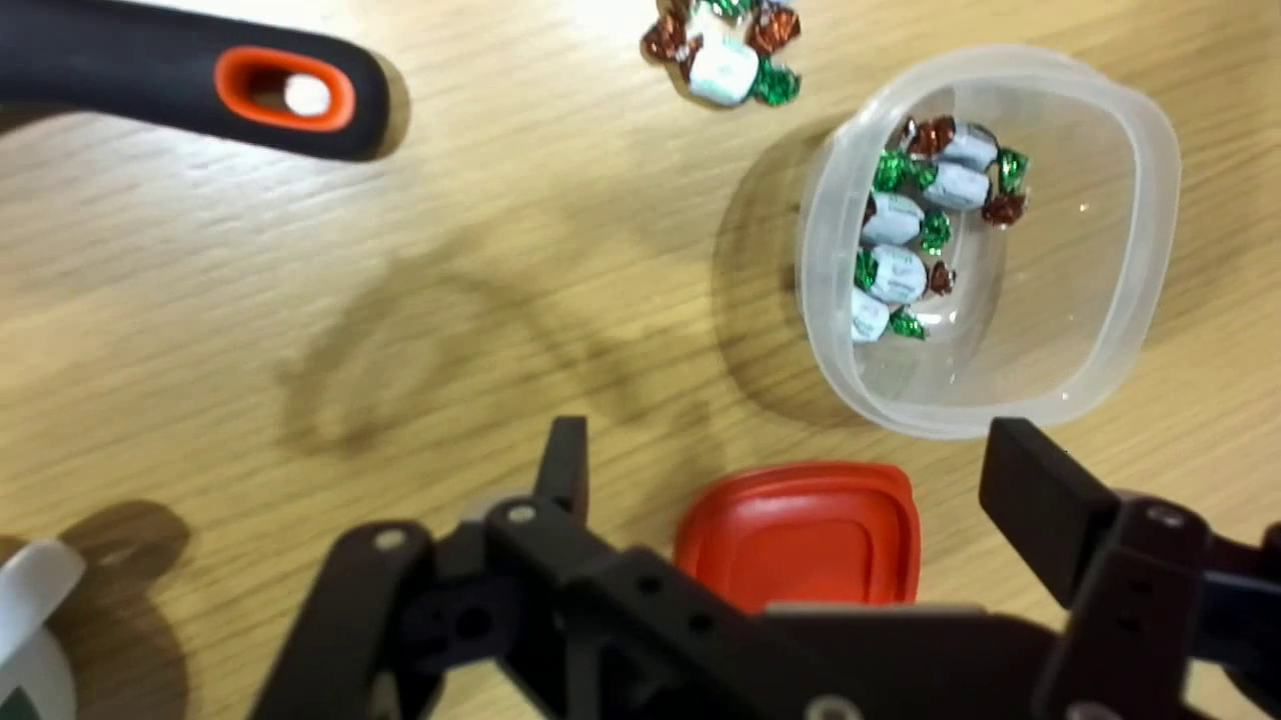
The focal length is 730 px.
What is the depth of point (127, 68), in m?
0.206
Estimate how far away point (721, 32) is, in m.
0.260
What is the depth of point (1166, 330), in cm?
34.1
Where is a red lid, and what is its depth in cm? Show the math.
Position in the image: (798, 531)
Edge pixels: (676, 544), (919, 528)
Span in the image = √((919 − 676)² + (544 − 528)²) = 244 px
Actual span ≈ 11.0 cm
Depth = focal length × actual span / span in the image = 730 × 11.0 / 244 = 32.9 cm
